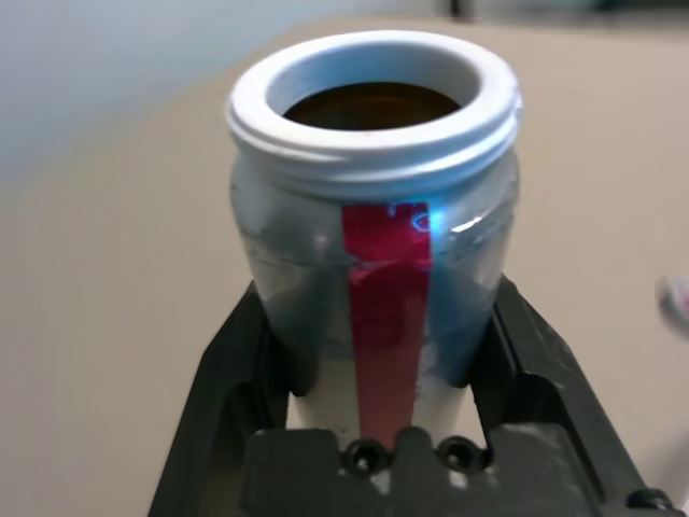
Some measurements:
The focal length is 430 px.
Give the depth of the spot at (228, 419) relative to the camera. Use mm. 75 mm.
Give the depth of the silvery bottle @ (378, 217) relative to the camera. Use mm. 63 mm.
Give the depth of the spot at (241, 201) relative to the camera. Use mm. 72 mm.
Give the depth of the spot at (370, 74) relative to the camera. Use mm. 87 mm.
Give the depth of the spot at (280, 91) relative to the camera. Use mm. 79 mm.
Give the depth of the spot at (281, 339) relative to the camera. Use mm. 90 mm.
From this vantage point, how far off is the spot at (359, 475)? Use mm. 59 mm.
